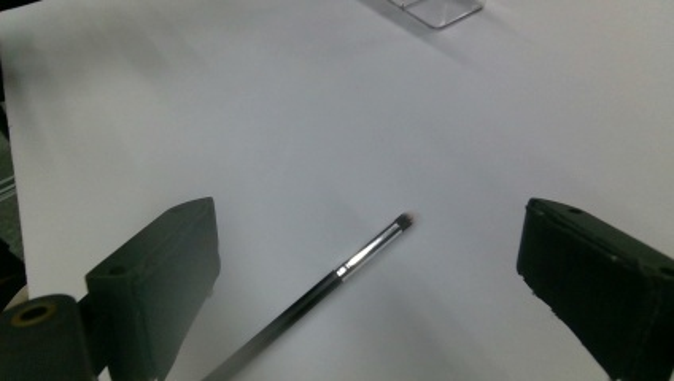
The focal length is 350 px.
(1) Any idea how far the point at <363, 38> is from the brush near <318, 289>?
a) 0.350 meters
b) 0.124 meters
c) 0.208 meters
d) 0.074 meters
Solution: c
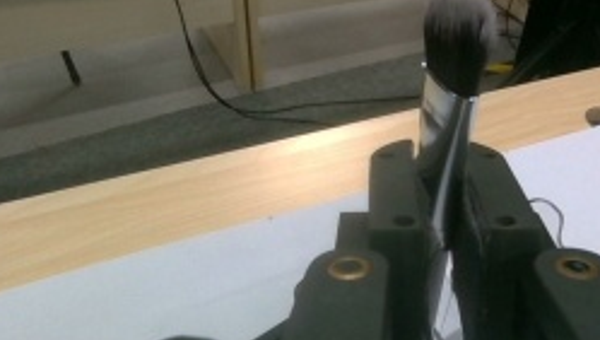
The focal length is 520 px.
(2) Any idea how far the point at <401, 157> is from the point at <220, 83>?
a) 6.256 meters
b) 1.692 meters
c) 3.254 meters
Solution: b
